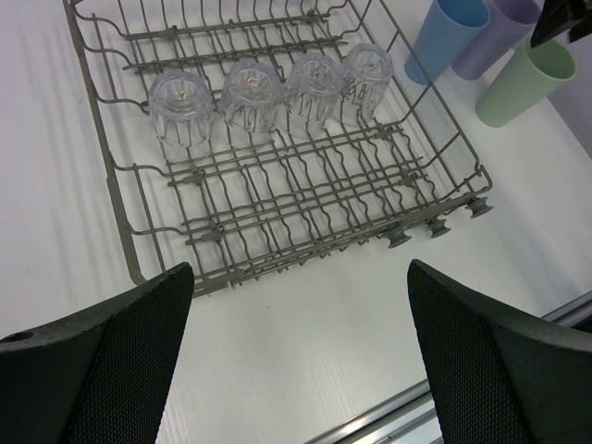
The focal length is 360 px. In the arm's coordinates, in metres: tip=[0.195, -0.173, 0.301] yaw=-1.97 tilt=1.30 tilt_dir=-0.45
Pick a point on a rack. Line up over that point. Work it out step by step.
Rack: at (257, 210)
Where the gripper would land: (247, 341)
Offset right in the picture: about 0.003 m
Offset up in the picture: about 0.162 m
Picture right, in the arm's axes = (cos(yaw), sin(yaw)) = (cos(-1.97), sin(-1.97)) = (-0.389, -0.921)
Picture up, in the arm's axes = (-sin(yaw), cos(yaw)) = (0.921, -0.389)
Move = offset right * picture right + offset up * picture up = 0.003 * (-0.389, -0.921) + 0.162 * (0.921, -0.389) = (0.148, -0.066) m
Target = tip + move = (0.195, -0.173) + (0.148, -0.066) = (0.343, -0.239) m
Distance to move = sqrt(0.148^2 + (-0.066)^2) = 0.162 m
Already lined up (within 0.02 m)? 0.162 >= 0.02, so no
